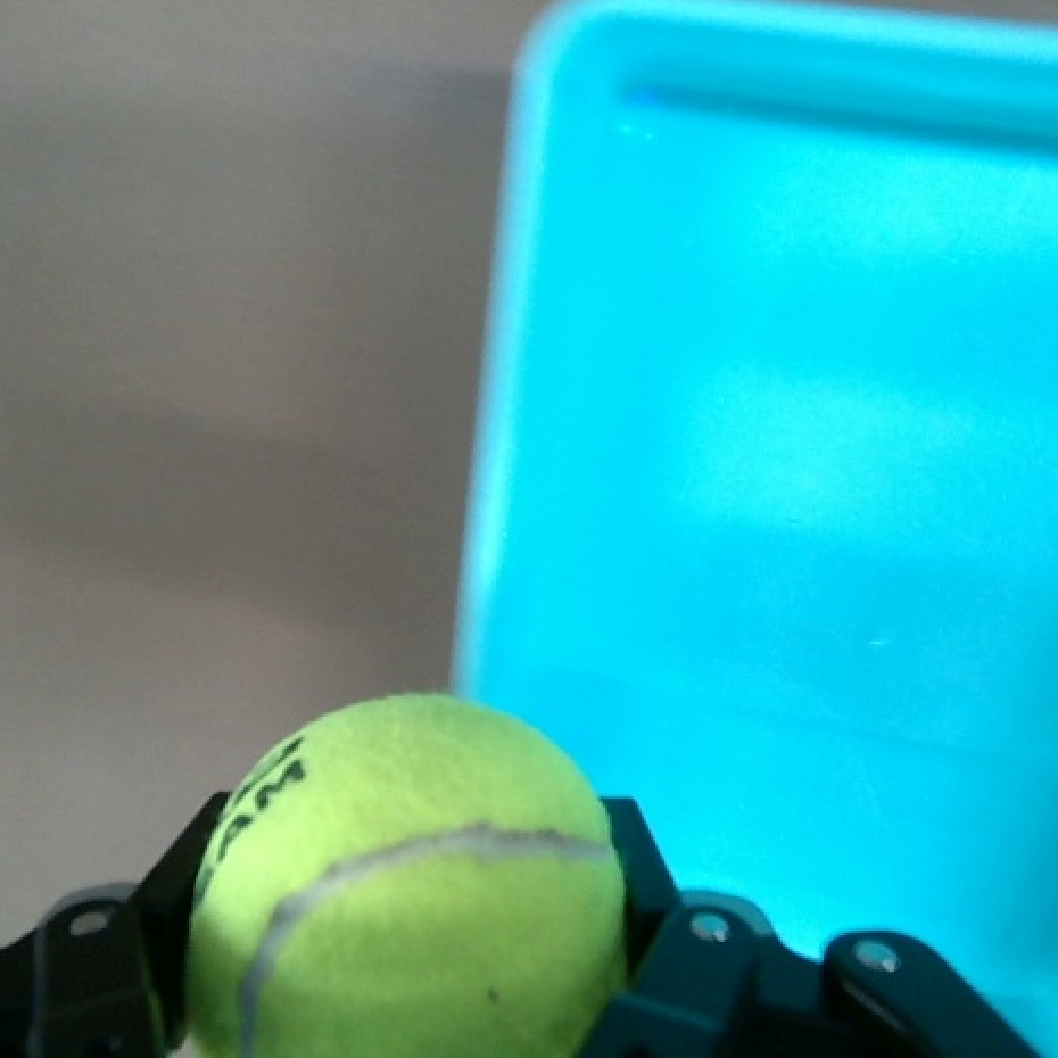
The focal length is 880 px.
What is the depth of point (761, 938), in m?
0.110
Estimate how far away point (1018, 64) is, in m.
0.193
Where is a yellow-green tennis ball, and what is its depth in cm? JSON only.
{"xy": [408, 893], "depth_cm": 10.9}
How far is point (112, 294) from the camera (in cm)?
27.3
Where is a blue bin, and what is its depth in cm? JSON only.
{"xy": [838, 558], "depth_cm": 27.8}
